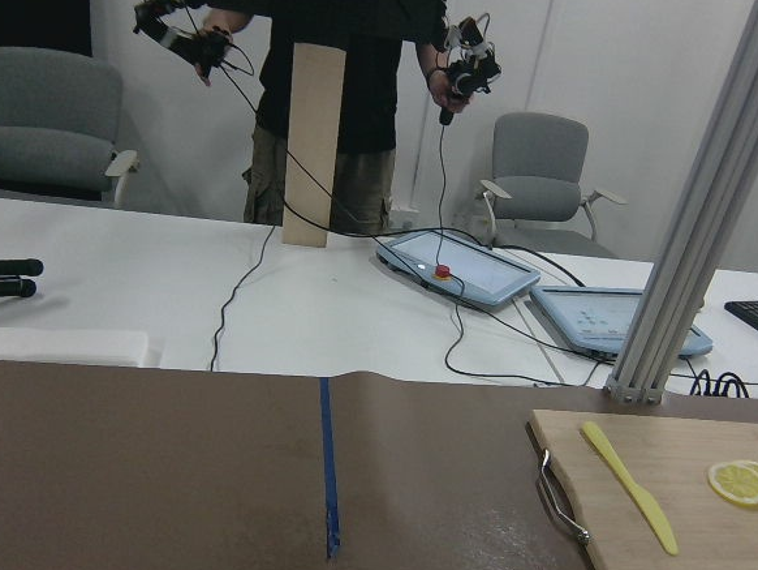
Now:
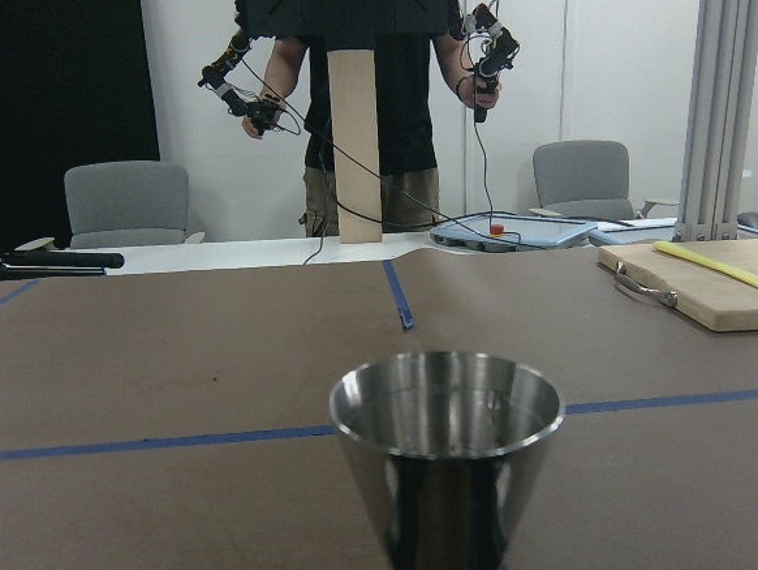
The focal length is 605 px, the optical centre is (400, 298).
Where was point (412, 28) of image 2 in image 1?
[392, 34]
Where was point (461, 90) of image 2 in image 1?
[432, 83]
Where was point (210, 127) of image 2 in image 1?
hidden
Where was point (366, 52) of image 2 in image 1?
[337, 52]
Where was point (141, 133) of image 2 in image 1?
[72, 19]
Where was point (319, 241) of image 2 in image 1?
[261, 240]
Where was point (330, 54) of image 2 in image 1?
[297, 44]
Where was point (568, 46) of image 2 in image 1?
[555, 11]
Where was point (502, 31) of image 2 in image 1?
[486, 54]
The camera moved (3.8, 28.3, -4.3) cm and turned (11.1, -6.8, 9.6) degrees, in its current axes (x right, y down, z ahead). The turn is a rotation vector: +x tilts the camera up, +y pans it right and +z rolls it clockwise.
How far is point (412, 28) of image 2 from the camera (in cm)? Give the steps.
Same point in image 1: (392, 34)
Lens distortion: small
Without the rotation = (392, 34) rotated by (-11.1, 6.8, -9.6) degrees = (430, 162)
Shift in y = 162 - 28 = 134 px
Pixels from centre = 162 - 298 = -136 px
Depth = (focal length * move down - pixels from centre * move ahead) / shift = (605 * 28.3 - (-136) * (-4.3)) / 134 = (17121.5 - 584.8) / 134 = 16536.7 / 134 = 123.4 cm
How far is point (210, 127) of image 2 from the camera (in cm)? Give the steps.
Same point in image 1: hidden, so can't triangulate
Estimated depth: about 242.0 cm
